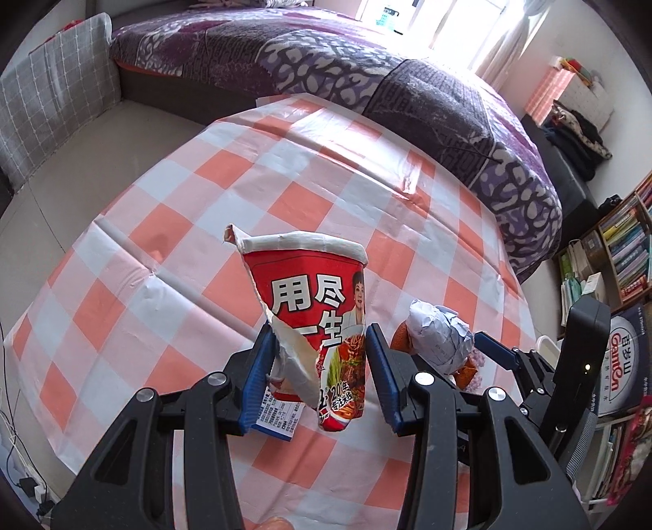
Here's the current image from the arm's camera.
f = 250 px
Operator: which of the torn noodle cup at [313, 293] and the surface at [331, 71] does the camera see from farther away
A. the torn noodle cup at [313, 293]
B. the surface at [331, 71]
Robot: B.
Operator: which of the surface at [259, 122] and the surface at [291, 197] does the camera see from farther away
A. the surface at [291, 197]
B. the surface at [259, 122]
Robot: B.
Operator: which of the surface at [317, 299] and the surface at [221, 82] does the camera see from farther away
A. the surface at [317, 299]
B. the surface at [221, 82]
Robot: B.
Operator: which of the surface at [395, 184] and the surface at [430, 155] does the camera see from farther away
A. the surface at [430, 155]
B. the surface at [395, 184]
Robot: A.
